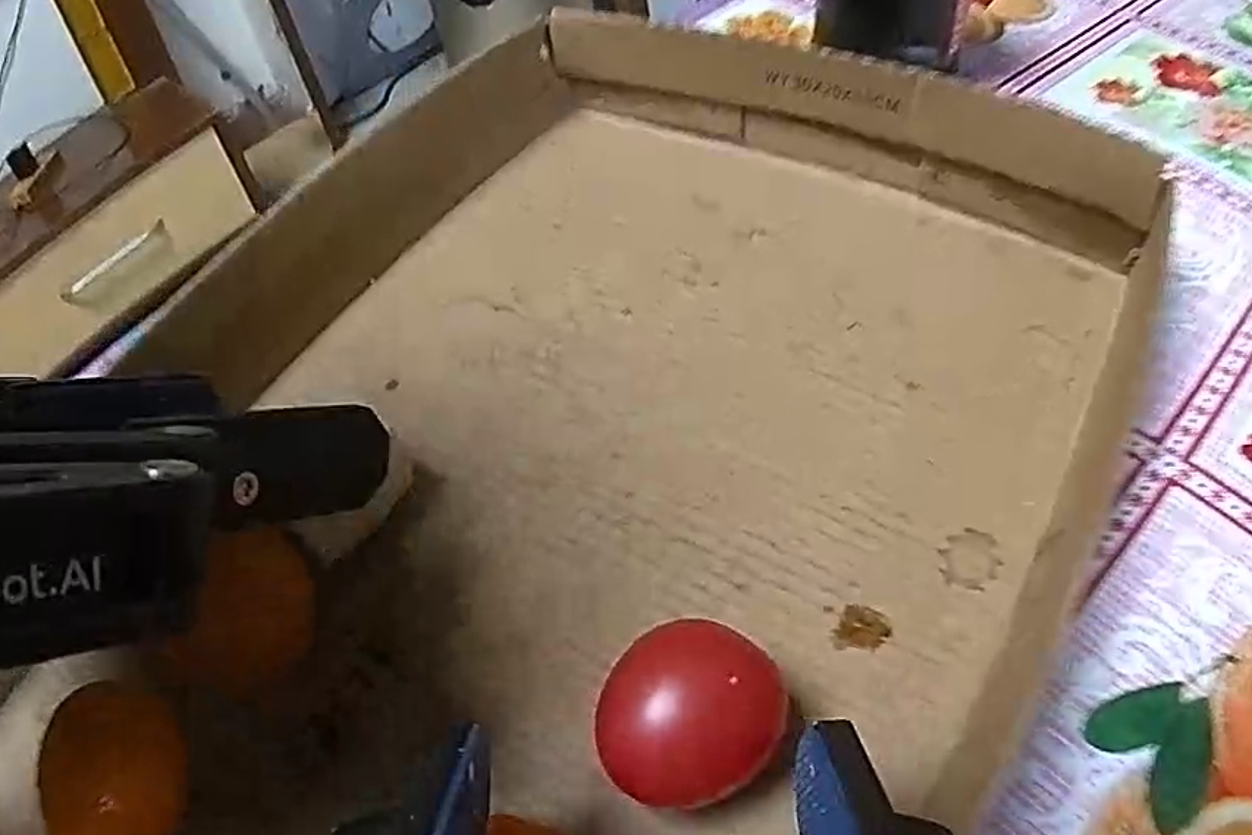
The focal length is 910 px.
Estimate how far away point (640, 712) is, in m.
0.140
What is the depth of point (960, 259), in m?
0.229
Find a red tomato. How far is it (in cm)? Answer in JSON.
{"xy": [689, 708], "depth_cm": 13.8}
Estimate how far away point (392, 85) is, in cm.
203.9
